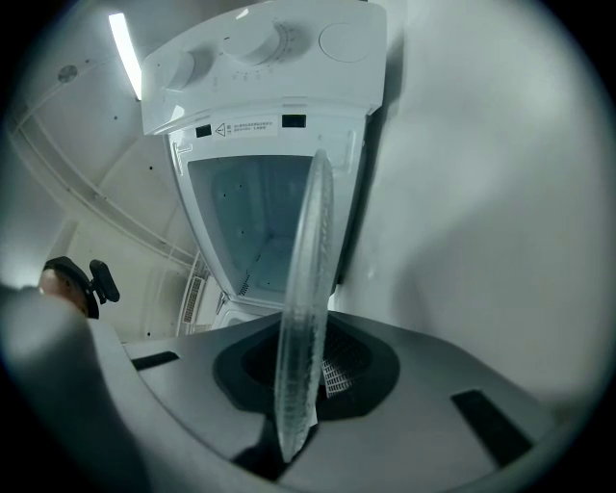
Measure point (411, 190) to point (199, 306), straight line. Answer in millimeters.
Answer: 3604 millimeters.
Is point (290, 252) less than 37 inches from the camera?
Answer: Yes.
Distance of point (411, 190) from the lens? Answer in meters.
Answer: 0.081 meters.
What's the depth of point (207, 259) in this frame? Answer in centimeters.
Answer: 23.3 centimeters.
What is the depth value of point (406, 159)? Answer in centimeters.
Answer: 8.2 centimeters.
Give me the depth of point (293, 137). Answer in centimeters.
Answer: 11.6 centimeters.
